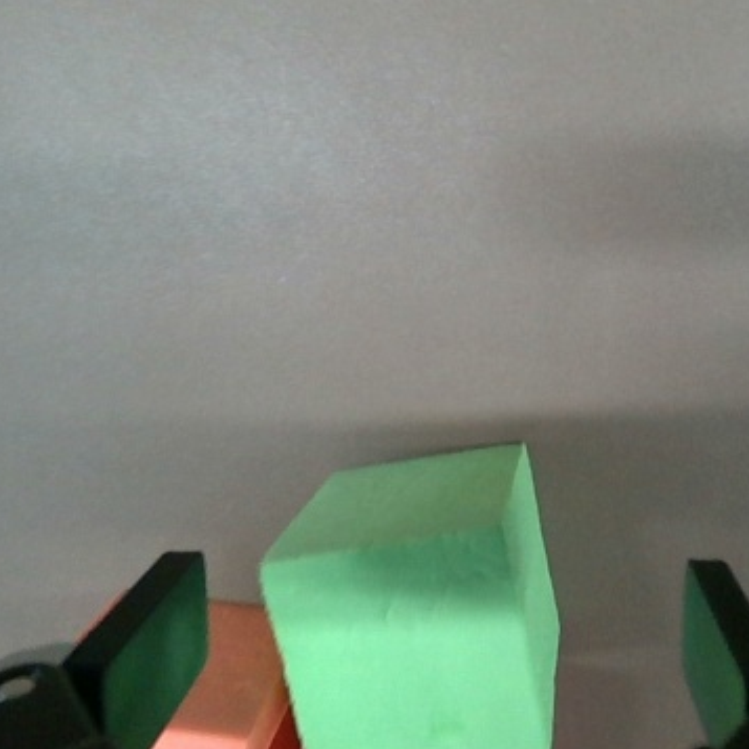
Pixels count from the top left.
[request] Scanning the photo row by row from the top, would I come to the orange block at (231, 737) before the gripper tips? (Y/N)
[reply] N
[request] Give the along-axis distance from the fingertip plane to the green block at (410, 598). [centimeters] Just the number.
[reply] 2.3
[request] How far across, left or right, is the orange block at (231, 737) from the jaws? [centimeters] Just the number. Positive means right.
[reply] -5.5
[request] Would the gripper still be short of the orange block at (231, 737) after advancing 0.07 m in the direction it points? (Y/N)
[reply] N
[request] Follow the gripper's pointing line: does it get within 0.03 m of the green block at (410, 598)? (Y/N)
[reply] Y
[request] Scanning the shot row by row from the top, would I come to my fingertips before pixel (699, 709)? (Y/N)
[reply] Y
